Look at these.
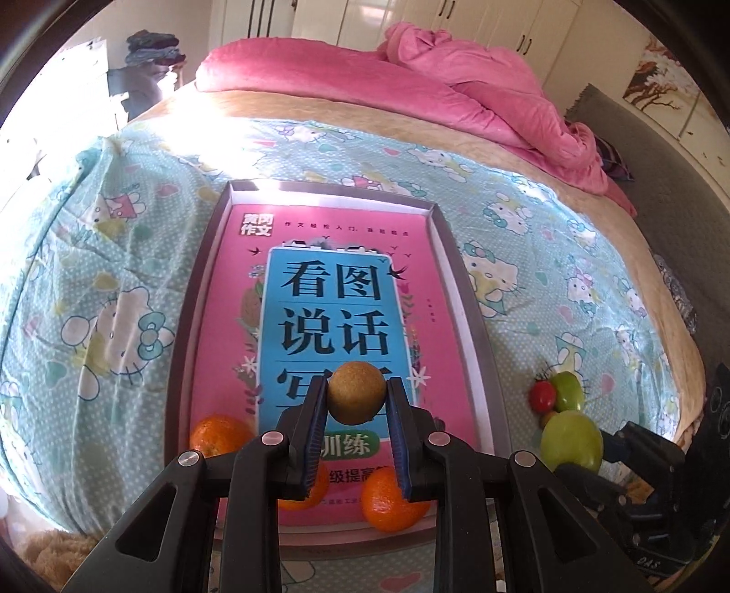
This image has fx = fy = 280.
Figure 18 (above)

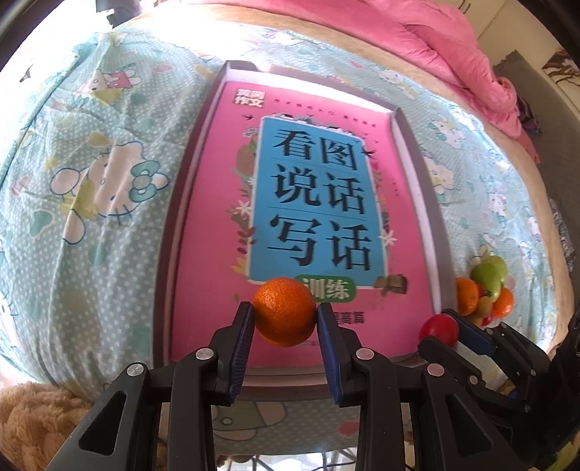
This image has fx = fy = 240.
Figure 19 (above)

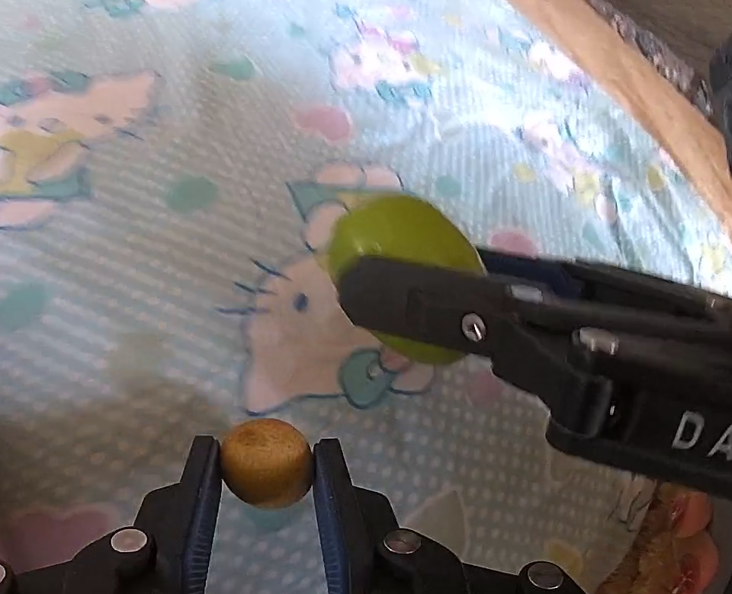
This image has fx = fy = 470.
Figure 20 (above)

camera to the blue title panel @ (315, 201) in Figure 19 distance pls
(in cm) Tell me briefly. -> Its depth is about 19.2 cm.
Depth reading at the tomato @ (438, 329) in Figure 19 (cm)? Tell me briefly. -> Estimated at 13.6 cm.
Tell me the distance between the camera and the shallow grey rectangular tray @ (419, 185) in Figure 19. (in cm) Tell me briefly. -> Around 22.3 cm.
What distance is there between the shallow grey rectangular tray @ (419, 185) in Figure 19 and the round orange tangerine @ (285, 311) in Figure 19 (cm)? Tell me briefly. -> 20.2 cm or so.
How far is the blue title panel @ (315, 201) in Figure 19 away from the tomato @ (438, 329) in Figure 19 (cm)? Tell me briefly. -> Around 13.9 cm, point to point.
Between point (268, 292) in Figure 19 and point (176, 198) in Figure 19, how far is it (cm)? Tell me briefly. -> Straight line: 8.7 cm.
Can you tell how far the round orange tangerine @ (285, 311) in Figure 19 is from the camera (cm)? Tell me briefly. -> About 11.2 cm from the camera.
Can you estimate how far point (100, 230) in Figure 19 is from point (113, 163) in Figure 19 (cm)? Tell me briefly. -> Roughly 6.8 cm.
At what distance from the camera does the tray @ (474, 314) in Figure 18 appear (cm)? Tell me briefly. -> Around 22.6 cm.
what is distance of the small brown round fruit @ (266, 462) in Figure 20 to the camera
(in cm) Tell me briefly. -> Its depth is about 10.6 cm.
